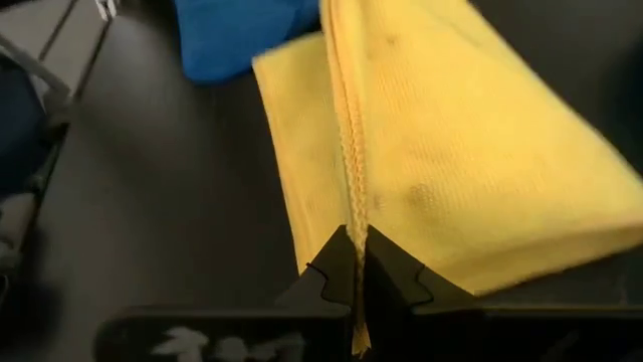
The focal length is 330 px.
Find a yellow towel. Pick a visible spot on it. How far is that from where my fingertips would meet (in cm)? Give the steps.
Where the fingertips would meet: pixel (355, 238), depth: about 10.9 cm
Yellow towel: pixel (434, 149), depth: about 13.0 cm
Ahead = object depth - fingertip depth = 13.0 - 10.9 = 2.1 cm
Right of the fingertips: about 3.4 cm
Down from the fingertips: about -3.2 cm
Distance = sqrt(ahead^2 + right^2 + down^2) = sqrt(2.1^2 + 3.4^2 + (-3.2)^2) = 5.1 cm
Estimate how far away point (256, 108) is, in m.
0.206
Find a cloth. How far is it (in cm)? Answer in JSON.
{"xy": [228, 28], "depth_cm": 24.2}
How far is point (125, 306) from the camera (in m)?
0.160
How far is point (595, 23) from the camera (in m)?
0.187
